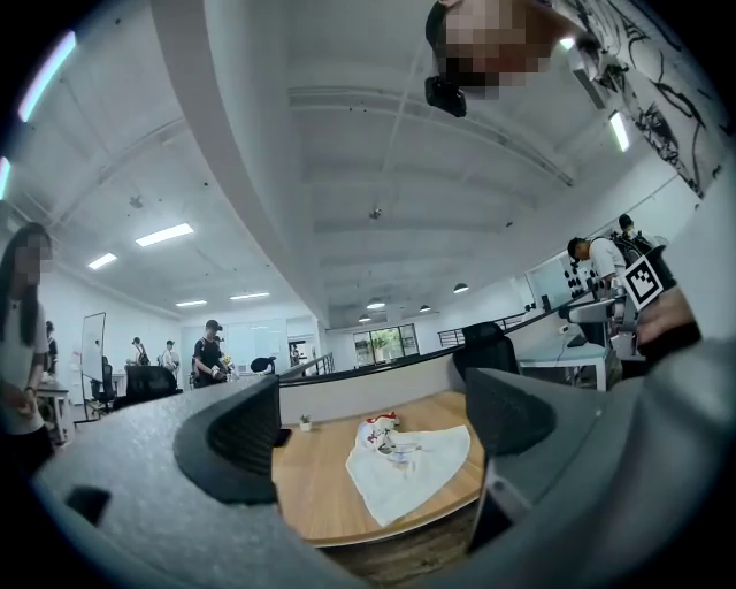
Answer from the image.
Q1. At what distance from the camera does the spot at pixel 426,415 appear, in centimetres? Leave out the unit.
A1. 76.3

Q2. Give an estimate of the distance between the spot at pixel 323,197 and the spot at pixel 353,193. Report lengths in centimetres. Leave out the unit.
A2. 52.7

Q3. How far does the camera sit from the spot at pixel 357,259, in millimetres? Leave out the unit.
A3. 4838

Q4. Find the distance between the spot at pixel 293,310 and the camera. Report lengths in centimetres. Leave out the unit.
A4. 532.6

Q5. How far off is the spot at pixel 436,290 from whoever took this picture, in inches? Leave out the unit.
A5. 265.1

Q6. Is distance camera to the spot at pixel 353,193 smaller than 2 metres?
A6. No

